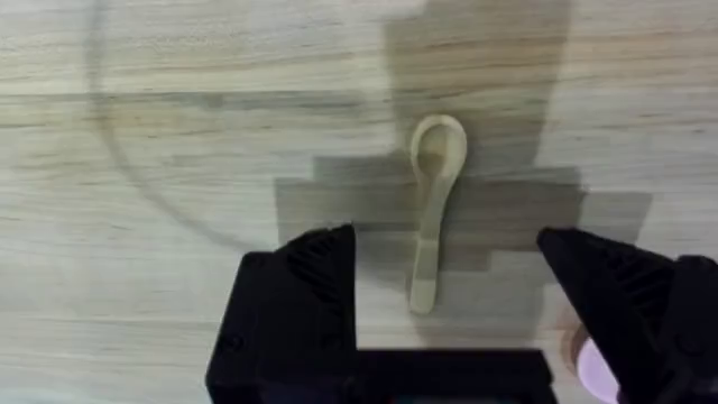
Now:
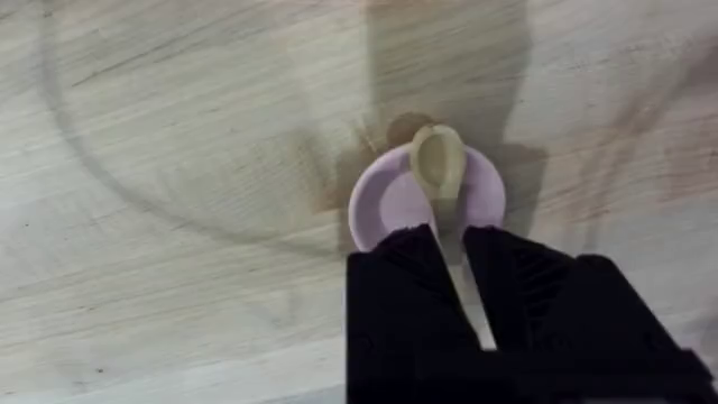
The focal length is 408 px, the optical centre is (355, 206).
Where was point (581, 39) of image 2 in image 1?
out of view
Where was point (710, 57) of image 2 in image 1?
out of view
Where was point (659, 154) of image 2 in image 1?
out of view
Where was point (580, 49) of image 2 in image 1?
out of view
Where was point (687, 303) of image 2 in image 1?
out of view
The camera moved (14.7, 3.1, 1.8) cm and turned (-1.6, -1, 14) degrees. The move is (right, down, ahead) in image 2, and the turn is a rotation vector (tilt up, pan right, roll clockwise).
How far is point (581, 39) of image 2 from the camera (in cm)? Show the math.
In image 1: out of view, so can't triangulate
Depth: about 17.9 cm
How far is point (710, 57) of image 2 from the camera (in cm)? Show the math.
In image 1: out of view, so can't triangulate
Depth: about 18.6 cm
